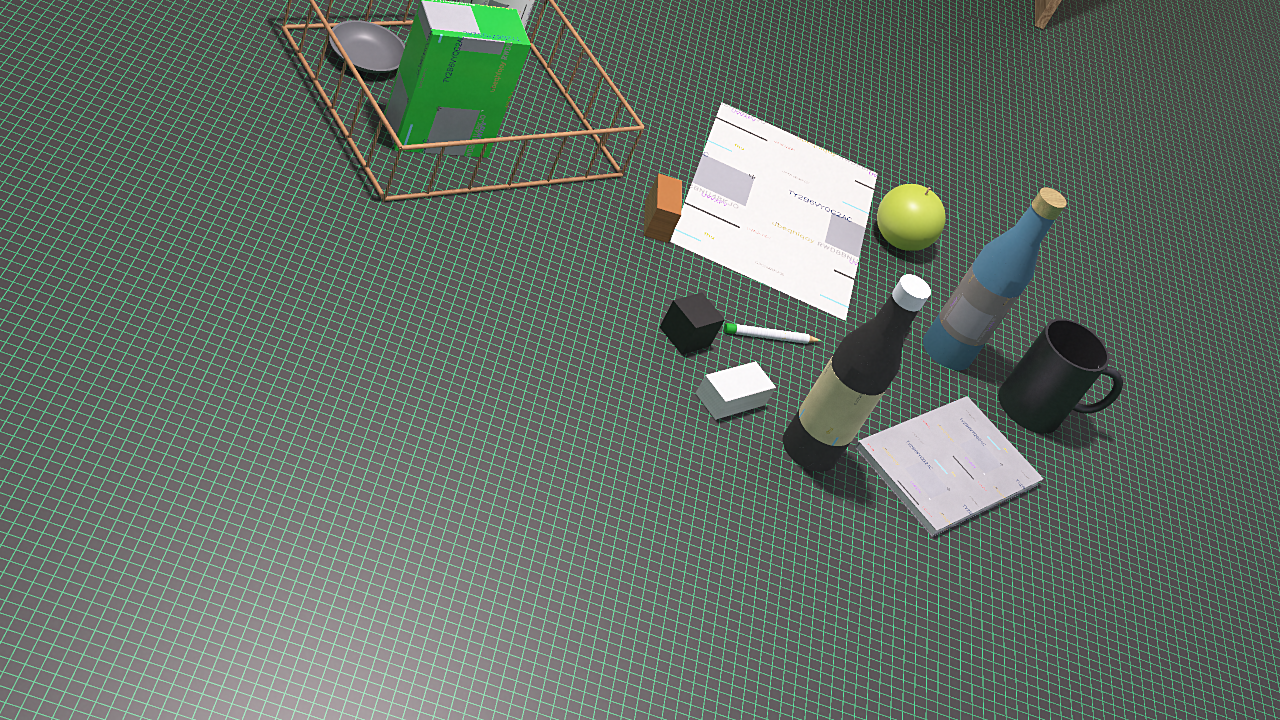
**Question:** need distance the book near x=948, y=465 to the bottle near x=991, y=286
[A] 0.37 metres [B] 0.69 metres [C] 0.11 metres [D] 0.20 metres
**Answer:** [D] 0.20 metres

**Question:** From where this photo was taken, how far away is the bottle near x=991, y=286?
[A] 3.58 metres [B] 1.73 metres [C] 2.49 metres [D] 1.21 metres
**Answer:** [B] 1.73 metres

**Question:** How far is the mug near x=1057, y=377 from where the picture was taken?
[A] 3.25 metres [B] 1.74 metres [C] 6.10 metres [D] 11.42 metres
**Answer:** [B] 1.74 metres

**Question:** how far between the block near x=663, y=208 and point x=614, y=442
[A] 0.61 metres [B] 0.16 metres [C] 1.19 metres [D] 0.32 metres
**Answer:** [D] 0.32 metres

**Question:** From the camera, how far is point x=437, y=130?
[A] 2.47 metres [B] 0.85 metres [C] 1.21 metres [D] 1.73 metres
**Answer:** [D] 1.73 metres

